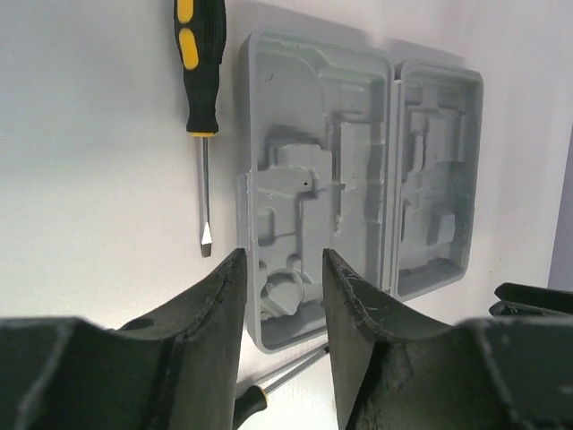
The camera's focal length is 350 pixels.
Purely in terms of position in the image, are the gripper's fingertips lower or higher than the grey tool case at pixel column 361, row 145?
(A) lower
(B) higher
A
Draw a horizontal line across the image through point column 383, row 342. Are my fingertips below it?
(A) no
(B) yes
A
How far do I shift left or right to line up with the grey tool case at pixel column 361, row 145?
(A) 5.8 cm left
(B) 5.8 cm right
B
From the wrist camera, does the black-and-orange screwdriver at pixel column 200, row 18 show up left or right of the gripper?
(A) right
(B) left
B
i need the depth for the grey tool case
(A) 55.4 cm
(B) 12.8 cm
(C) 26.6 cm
C
